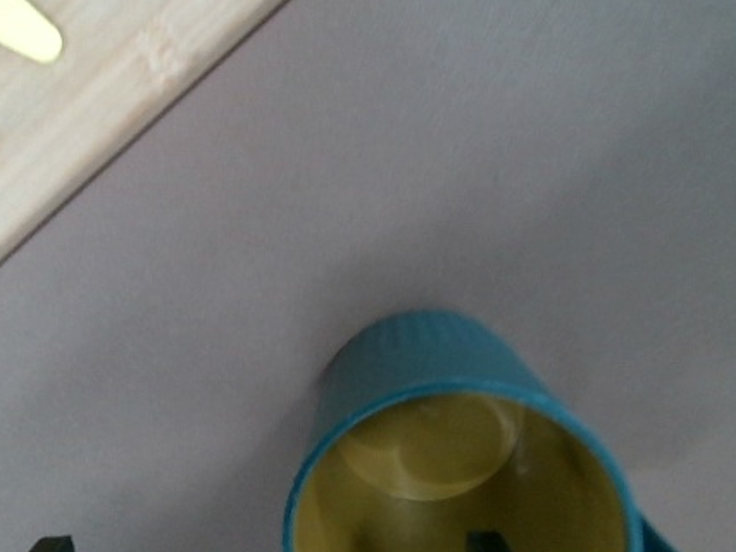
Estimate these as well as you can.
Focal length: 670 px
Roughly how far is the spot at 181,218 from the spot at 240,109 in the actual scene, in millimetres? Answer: It's about 44 mm.
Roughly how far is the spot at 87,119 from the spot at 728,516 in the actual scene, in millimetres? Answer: It's about 272 mm.
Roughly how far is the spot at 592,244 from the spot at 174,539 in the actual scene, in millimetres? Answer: It's about 196 mm.
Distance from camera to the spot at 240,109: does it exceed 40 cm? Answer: no
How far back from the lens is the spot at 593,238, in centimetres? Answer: Maybe 23.9 cm.
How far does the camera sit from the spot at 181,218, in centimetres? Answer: Depth: 24.1 cm.
